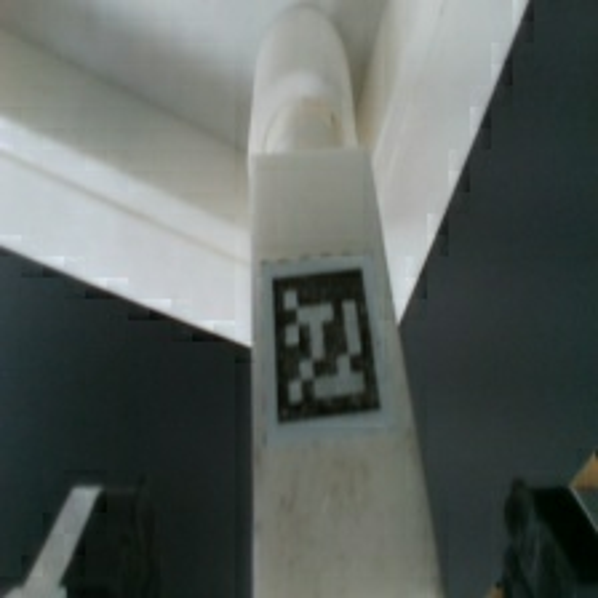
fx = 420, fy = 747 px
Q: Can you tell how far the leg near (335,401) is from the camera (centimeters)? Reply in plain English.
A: 8.3 centimetres or so.
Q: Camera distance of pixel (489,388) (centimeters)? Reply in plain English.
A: Estimated at 20.9 centimetres.
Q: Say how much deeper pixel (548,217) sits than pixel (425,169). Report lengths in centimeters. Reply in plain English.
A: Pixel (548,217) is farther by 4.2 centimetres.
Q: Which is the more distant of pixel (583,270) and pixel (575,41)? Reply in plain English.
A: The farther one is pixel (583,270).
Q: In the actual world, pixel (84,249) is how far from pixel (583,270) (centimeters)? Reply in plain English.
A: Just about 19.7 centimetres.
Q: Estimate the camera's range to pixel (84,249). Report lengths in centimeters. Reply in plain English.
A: The camera is 14.0 centimetres from pixel (84,249).
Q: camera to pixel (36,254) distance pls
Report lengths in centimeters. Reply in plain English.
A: Roughly 14.0 centimetres.
